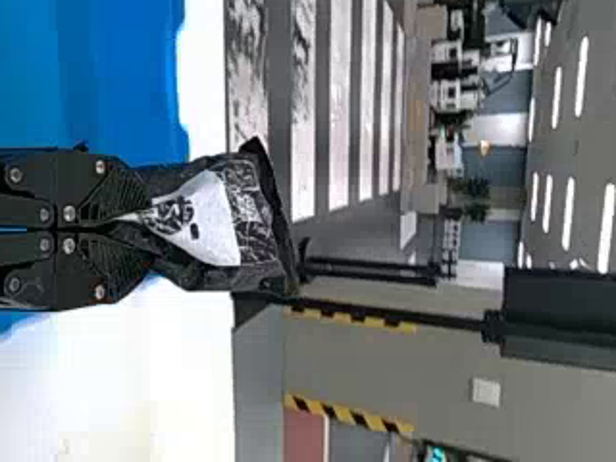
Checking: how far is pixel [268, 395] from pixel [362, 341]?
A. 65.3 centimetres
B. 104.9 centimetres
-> A
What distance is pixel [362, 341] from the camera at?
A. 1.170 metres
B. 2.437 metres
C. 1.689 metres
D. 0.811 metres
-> B
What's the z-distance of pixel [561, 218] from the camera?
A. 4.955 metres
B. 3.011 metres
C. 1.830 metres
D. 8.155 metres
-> D
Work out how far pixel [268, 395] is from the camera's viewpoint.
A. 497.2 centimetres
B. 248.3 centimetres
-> B
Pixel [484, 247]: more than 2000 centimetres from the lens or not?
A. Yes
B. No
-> B
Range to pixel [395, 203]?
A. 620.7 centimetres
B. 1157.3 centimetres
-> A
